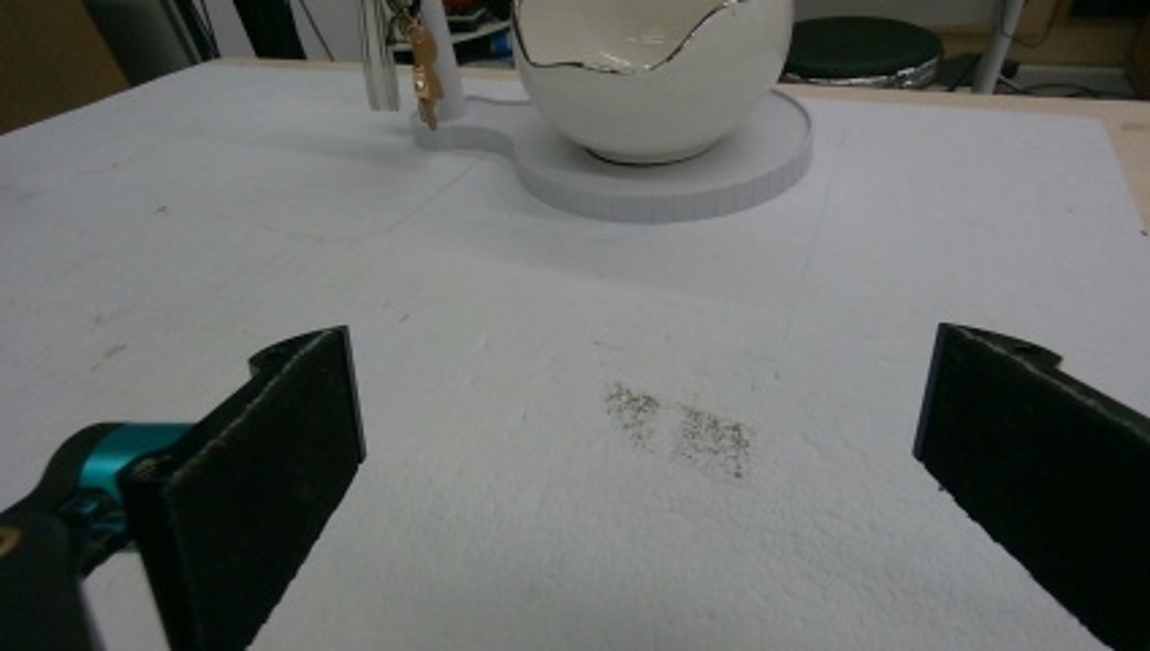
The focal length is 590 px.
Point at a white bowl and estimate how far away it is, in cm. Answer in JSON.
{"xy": [649, 74], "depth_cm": 24.7}
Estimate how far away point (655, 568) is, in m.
0.154
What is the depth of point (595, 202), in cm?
29.0
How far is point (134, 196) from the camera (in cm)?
37.9
